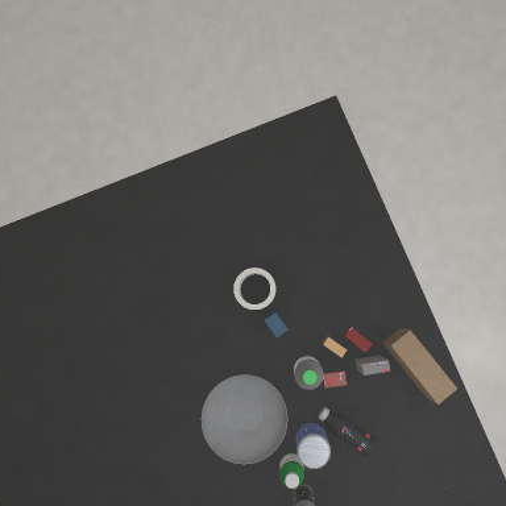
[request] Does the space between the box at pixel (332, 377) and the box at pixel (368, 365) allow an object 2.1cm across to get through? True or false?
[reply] true
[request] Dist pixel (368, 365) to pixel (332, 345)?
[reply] about 10.7cm
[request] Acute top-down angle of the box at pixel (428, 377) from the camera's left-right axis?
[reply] about 52°
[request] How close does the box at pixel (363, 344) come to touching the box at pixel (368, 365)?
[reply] about 1.3cm
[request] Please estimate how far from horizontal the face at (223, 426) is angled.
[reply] about 27°
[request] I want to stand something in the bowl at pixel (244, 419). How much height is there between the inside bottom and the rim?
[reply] about 5.4cm
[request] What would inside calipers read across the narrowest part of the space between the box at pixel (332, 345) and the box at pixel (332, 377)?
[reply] about 3.3cm
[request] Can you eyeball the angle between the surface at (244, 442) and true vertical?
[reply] about 62°
